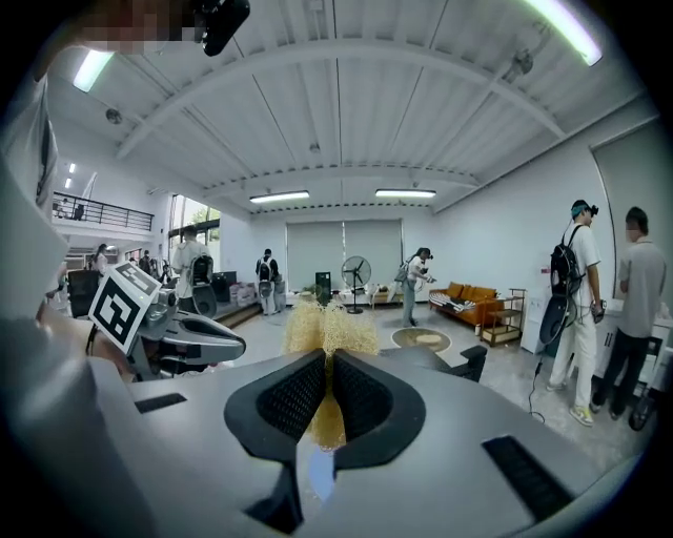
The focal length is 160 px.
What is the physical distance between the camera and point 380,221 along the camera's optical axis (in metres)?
4.485

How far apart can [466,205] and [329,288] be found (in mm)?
3847

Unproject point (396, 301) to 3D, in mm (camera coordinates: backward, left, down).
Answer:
(-4198, -1699, 881)

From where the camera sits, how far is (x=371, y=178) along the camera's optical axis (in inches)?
98.44

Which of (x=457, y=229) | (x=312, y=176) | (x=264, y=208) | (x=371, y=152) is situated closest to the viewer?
(x=371, y=152)

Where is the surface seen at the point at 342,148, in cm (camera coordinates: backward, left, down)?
(-196.4, -9.3, -174.6)

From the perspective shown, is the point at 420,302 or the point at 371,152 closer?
the point at 371,152

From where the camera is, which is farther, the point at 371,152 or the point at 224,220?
the point at 224,220

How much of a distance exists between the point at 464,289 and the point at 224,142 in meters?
5.025

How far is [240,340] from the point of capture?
195 millimetres

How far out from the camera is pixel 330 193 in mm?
3522

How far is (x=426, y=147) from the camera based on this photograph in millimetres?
1775

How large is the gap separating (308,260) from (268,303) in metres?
1.636

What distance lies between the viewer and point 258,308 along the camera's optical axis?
3778 mm

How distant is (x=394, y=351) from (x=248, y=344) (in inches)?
90.59

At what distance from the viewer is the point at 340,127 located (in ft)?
5.076

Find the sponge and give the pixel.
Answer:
(328, 329)

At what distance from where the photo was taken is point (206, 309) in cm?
164.7
